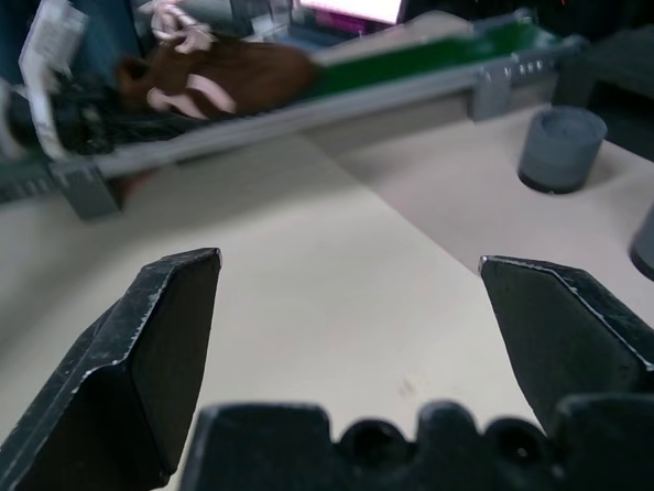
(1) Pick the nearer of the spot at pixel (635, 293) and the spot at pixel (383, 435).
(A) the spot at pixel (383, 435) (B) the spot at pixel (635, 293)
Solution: (A) the spot at pixel (383, 435)
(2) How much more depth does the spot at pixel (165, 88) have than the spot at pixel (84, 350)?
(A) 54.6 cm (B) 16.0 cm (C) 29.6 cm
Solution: (C) 29.6 cm
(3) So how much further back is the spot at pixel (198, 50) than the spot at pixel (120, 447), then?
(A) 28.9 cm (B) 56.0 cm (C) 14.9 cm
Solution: (A) 28.9 cm
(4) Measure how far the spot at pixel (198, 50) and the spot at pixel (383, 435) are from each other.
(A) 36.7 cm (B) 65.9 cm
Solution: (A) 36.7 cm
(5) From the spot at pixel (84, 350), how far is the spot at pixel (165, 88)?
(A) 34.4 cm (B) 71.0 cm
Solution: (A) 34.4 cm
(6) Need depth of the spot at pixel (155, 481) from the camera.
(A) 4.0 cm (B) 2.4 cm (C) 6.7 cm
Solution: (C) 6.7 cm
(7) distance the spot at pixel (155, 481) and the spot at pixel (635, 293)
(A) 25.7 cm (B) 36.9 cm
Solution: (B) 36.9 cm
